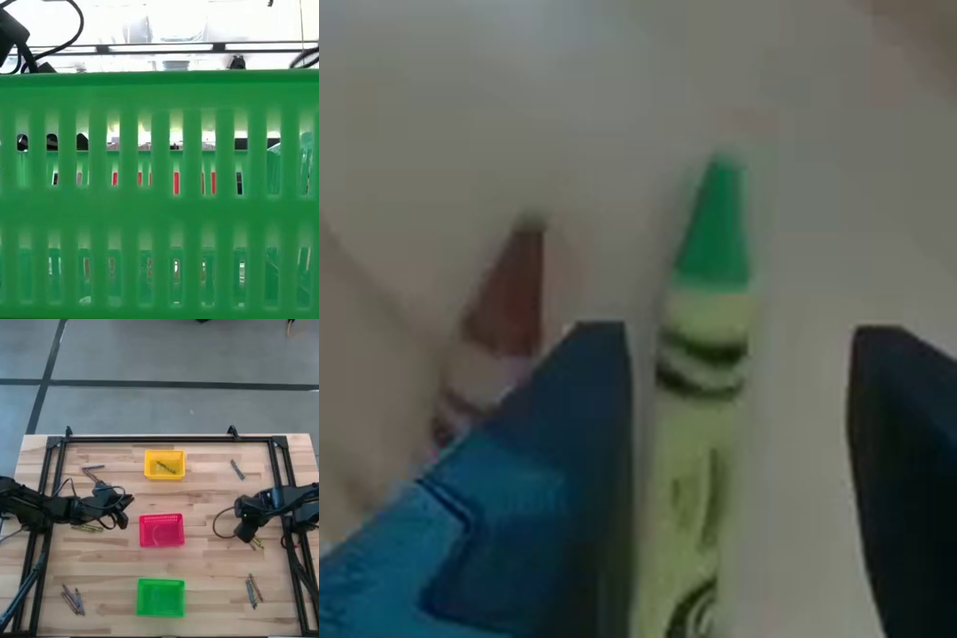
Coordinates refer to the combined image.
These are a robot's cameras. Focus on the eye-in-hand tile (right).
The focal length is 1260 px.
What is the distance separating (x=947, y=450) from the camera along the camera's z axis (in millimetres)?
83

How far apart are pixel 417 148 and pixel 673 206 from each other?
27 millimetres

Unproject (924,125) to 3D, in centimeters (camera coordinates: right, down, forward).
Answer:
(2.8, -1.9, 12.2)

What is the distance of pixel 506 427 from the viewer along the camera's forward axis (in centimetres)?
8.4

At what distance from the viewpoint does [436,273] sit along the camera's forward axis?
0.134 m

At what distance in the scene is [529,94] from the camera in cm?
12.6

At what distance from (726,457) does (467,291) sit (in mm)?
32

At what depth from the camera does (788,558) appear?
0.141m

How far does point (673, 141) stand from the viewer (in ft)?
0.413

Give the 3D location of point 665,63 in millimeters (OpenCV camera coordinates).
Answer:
(3, -25, 123)

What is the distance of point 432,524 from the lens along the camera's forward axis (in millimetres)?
71

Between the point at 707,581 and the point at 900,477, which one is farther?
the point at 707,581

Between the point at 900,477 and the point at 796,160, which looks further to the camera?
the point at 796,160

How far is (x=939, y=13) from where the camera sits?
118mm

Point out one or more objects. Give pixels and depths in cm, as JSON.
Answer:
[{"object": "green crayon", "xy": [687, 500], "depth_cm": 13.4}]
